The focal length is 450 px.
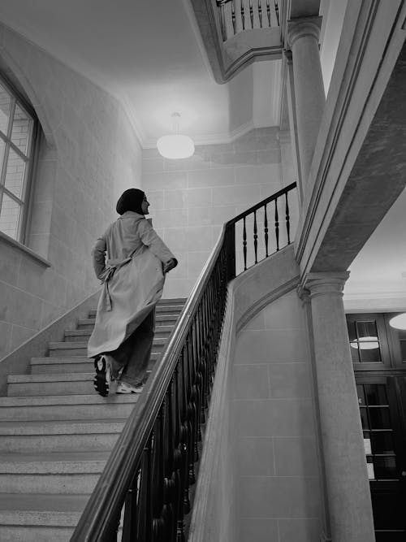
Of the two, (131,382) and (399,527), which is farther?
(399,527)

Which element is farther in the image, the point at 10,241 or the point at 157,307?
the point at 157,307

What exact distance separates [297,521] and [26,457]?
348 cm

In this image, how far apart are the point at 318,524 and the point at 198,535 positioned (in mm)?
3455

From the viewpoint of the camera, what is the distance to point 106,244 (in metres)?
3.58

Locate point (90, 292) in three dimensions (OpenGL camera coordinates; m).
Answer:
(-1.49, -0.29, -5.93)

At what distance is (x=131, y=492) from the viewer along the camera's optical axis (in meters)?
1.21

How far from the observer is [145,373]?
3369 mm

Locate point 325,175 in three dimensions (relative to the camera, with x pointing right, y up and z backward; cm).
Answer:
(96, 74, -350)

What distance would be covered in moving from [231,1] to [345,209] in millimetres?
5140

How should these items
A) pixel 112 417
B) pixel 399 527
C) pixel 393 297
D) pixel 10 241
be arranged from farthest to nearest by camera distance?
1. pixel 393 297
2. pixel 399 527
3. pixel 10 241
4. pixel 112 417

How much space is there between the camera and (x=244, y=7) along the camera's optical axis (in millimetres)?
7168

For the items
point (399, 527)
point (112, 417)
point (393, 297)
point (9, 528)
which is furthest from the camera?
point (393, 297)

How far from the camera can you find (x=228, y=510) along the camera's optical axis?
11.3ft

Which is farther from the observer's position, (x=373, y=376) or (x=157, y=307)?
(x=373, y=376)

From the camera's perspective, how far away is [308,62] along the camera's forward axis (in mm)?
5125

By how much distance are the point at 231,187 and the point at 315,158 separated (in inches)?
183

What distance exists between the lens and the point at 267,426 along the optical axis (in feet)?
17.2

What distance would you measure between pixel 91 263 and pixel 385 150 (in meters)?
4.36

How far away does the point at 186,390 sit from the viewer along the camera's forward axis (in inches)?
89.1

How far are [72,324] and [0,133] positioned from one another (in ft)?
7.20

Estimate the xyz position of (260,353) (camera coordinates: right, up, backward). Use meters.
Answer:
(0.70, -1.01, -5.50)

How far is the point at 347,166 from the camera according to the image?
9.31ft
